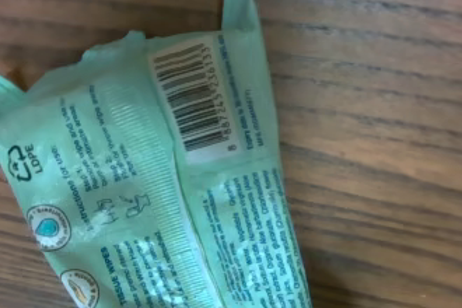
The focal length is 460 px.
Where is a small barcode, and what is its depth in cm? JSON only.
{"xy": [185, 70], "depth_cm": 10.7}
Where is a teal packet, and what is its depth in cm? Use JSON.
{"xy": [132, 144], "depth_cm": 10.9}
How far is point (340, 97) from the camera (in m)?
0.13
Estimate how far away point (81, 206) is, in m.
0.11
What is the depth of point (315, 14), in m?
0.12
